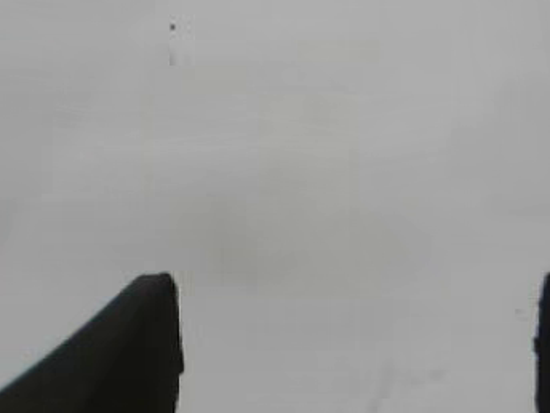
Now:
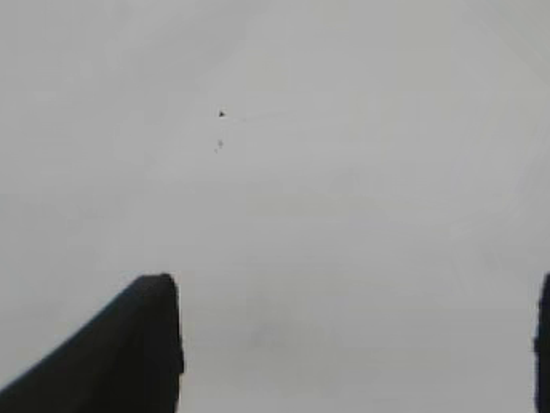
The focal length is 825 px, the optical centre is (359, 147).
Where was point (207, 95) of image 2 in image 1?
[155, 5]
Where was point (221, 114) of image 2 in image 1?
[172, 28]
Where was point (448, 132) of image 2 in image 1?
[413, 52]
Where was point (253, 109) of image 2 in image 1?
[206, 22]
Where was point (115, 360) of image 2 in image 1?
on the gripper
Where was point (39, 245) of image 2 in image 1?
out of view
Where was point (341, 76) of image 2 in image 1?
out of view
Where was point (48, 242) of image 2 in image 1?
out of view
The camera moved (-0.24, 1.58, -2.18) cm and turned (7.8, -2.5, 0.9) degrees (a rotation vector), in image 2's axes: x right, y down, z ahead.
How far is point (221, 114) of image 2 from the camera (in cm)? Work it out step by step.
Same point in image 1: (172, 28)
Lens distortion: small
With the camera's turn undone = (172, 28) rotated by (-7.8, 2.5, -0.9) degrees = (210, 144)
Parallax in y = 144 − 114 = 30 px
Pixels from centre = 144 − 147 = -3 px
Depth = (focal length × move down − pixels from centre × move ahead) ÷ parallax = (825 × 1.58 − (-3) × (-2.18)) ÷ 30 = (1303.5 − 6.54) ÷ 30 = 1296.96 ÷ 30 = 43.2 cm
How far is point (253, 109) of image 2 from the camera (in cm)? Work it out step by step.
Same point in image 1: (206, 22)
Lens distortion: small
With the camera's turn undone = (206, 22) rotated by (-7.8, 2.5, -0.9) degrees = (243, 138)
Parallax in y = 138 − 109 = 29 px
Pixels from centre = 138 − 147 = -9 px
Depth = (focal length × move down − pixels from centre × move ahead) ÷ parallax = (825 × 1.58 − (-9) × (-2.18)) ÷ 29 = (1303.5 − 19.62) ÷ 29 = 1283.88 ÷ 29 = 44.3 cm
